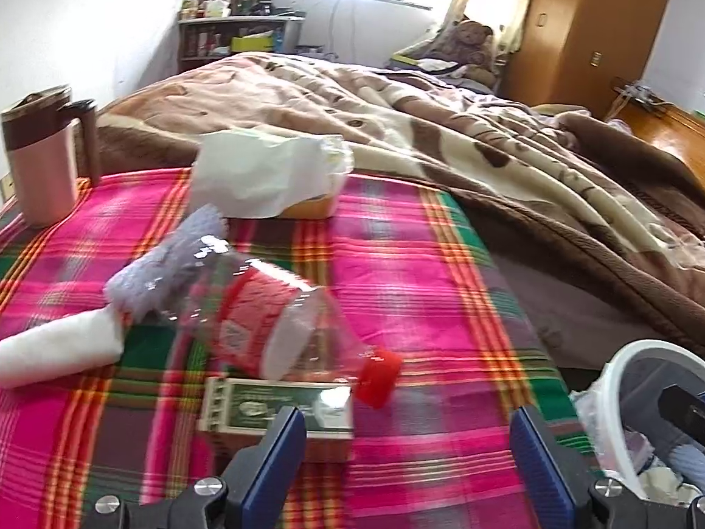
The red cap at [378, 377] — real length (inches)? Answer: 1.1 inches
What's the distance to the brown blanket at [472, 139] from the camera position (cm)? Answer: 70.2 centimetres
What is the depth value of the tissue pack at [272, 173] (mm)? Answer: 285 millimetres
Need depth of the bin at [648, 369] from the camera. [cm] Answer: 32.7 centimetres
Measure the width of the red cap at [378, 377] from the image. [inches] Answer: 0.7 inches
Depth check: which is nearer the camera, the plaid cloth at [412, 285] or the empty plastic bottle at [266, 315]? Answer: the empty plastic bottle
